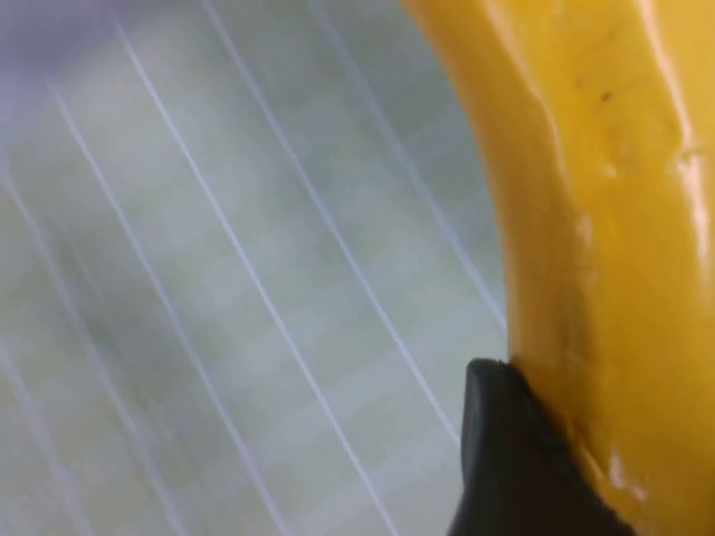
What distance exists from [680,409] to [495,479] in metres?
0.029

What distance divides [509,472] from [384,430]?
278 mm

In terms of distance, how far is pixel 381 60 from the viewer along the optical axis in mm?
365

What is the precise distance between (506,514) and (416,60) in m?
0.323

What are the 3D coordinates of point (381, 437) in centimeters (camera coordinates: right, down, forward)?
(1.5, 8.3, 35.0)

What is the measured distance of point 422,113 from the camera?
35.6 centimetres

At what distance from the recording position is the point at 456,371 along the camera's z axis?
33.5 cm

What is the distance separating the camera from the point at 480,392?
101 millimetres

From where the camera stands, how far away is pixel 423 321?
1.138 feet

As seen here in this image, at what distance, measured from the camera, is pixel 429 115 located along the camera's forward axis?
355mm

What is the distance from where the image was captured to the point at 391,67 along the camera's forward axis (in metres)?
0.363

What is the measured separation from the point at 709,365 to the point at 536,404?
0.026 metres

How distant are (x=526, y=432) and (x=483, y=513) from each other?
0.075ft

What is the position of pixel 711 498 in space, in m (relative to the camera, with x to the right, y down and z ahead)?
(0.046, 0.028, 0.087)

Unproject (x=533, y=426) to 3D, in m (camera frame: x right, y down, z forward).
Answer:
(0.024, 0.020, 0.091)

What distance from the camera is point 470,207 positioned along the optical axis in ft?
1.134

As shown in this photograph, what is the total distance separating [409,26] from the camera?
0.363 m
